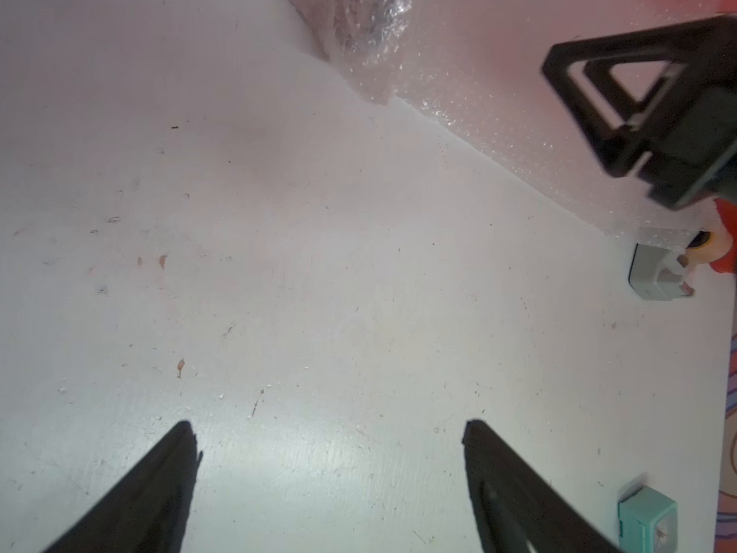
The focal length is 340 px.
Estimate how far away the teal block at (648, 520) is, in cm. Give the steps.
Actual size ≈ 6.5 cm
Edges: (618, 520), (677, 520)
Apparent size = 677 - 618 = 59 px
Depth = focal length × actual size / apparent size = 340 × 6.5 / 59 = 37.5 cm
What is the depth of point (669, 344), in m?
0.439
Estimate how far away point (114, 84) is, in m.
0.196
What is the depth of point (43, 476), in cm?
18.2
